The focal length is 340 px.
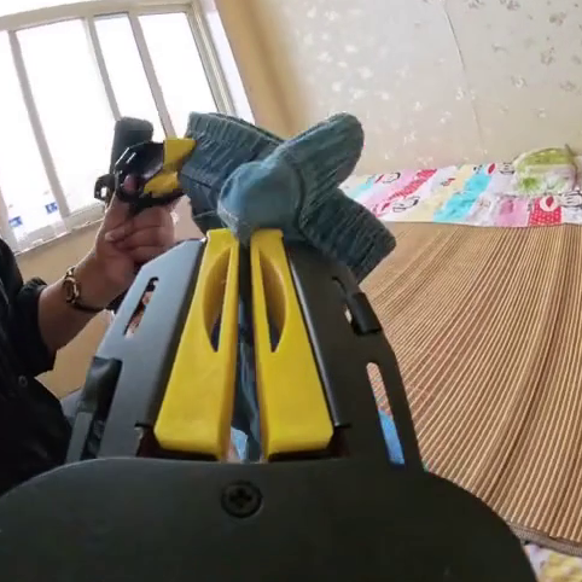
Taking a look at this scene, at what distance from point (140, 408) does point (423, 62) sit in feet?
6.302

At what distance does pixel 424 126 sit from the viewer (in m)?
1.607

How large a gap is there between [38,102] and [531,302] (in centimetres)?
231.2

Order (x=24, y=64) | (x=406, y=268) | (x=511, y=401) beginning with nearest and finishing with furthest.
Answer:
(x=511, y=401)
(x=406, y=268)
(x=24, y=64)

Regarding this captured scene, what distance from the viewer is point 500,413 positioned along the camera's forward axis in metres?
0.446

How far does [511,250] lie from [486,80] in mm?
1025

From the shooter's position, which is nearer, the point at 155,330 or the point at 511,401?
the point at 155,330

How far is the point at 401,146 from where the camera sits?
177.0cm

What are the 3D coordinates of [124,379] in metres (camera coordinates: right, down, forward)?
(-0.035, 0.020, 0.067)

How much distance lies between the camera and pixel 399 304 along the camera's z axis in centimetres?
76.7

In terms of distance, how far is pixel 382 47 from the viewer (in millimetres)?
1504

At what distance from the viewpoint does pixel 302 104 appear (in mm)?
2088

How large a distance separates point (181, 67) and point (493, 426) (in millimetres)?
2473

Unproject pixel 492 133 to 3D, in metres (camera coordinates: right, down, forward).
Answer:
(1.003, -0.710, 1.386)

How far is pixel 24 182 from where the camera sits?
1.401 metres

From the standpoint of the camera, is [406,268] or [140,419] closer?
[140,419]

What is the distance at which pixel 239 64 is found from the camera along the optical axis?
1933mm

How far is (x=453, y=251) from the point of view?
89.7cm

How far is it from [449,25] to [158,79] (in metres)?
1.768

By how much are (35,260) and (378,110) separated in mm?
2070

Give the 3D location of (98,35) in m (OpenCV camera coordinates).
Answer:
(-1.162, -1.558, 1.471)

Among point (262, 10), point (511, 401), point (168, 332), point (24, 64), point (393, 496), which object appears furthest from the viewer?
point (262, 10)

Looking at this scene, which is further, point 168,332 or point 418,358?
point 418,358
